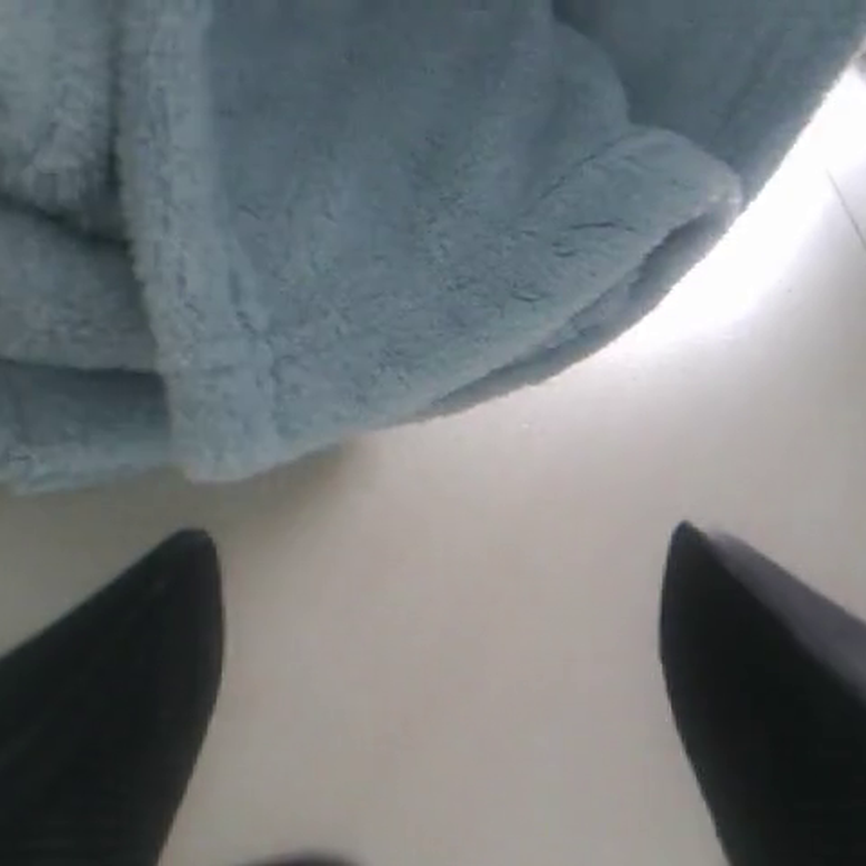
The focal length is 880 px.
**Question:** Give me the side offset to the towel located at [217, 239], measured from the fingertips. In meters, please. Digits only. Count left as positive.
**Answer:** 0.039

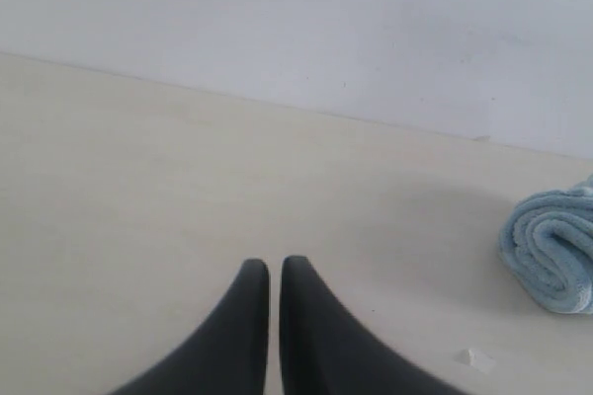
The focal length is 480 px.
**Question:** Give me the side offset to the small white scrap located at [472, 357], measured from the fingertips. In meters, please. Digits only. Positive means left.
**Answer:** -0.140

